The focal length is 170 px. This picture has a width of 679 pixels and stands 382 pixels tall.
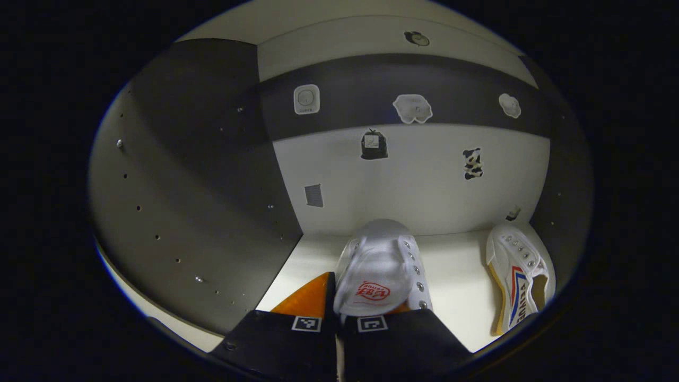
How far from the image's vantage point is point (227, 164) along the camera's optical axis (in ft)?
0.533

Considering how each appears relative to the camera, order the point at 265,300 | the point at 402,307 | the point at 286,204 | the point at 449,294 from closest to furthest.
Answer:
the point at 402,307 → the point at 449,294 → the point at 265,300 → the point at 286,204

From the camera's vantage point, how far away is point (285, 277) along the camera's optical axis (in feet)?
0.754

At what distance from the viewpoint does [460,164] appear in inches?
7.39

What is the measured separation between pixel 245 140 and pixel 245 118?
0.036 metres

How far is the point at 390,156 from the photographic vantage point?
21.0 cm

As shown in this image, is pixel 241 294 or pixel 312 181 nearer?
pixel 241 294

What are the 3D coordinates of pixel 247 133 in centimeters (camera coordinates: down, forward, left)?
(-8.9, 18.9, 12.1)

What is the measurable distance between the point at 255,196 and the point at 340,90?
192mm

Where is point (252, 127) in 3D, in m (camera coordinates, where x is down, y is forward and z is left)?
(-0.103, 0.197, 0.119)

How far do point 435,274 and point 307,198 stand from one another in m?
0.243

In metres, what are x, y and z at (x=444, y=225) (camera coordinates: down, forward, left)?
(0.064, 0.244, -0.179)

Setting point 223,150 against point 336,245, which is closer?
point 223,150

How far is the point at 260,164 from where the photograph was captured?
0.722 ft

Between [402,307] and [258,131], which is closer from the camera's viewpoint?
[402,307]

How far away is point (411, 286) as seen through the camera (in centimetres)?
9.0

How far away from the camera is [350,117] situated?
0.639 ft

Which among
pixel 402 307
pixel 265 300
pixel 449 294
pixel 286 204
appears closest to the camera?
pixel 402 307

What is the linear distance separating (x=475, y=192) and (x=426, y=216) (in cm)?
9.4

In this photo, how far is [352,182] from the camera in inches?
9.61

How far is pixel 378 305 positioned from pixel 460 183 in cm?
21.7

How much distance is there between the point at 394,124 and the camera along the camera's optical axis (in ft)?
0.611

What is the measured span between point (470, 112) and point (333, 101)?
0.603ft
